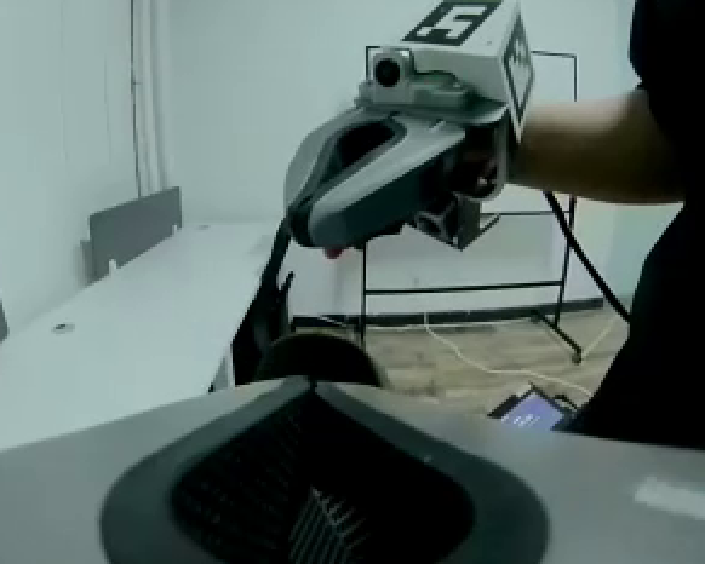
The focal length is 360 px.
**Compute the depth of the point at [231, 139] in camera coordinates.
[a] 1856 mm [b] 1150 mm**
[a]

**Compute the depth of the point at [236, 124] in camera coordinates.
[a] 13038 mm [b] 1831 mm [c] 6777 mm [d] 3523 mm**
[b]

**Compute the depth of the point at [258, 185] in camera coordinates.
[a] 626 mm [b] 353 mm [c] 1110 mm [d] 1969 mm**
[d]

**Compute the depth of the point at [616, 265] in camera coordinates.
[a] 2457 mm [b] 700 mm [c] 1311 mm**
[a]

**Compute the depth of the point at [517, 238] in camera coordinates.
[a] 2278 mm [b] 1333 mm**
[a]

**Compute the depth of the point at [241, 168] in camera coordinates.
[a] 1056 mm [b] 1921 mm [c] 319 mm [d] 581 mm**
[b]

